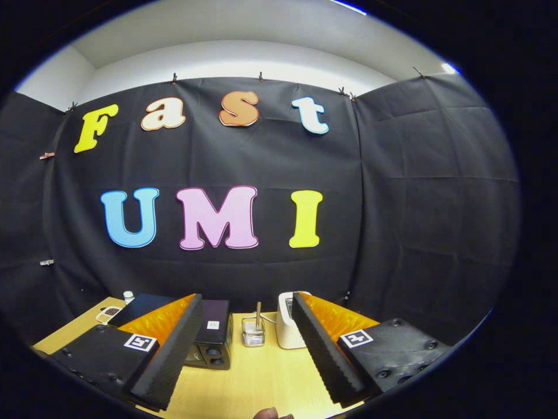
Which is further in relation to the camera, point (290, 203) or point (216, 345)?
point (290, 203)

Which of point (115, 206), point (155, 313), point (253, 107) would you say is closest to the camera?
point (155, 313)

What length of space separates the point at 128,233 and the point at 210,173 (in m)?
0.53

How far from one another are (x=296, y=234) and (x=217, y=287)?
0.49 m

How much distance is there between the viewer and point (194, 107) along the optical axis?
79.5 cm

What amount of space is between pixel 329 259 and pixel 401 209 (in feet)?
1.60

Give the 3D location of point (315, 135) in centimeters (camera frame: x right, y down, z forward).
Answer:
(21.3, -46.5, 96.8)

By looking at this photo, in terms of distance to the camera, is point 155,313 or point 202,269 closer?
point 155,313

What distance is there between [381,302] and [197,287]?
0.99 m

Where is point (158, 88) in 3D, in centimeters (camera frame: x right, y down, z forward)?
(-66.5, -85.2, 73.4)

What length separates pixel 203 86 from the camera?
799 mm

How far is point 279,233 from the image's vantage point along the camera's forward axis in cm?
89.5

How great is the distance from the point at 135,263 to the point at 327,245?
996 millimetres

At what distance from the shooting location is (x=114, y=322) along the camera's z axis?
0.27 metres

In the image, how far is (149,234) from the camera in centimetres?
73.9

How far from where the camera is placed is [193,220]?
2.613 ft

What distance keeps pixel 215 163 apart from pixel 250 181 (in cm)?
19.1

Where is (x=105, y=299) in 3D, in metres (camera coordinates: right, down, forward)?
(-0.938, 0.581, 0.598)

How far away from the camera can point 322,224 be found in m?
0.95

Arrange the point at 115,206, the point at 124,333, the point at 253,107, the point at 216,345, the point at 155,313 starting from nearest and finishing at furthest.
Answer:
the point at 124,333 < the point at 155,313 < the point at 216,345 < the point at 115,206 < the point at 253,107

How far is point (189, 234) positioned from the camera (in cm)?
79.0

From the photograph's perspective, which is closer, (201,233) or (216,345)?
(216,345)

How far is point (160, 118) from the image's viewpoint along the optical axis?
75.1 cm
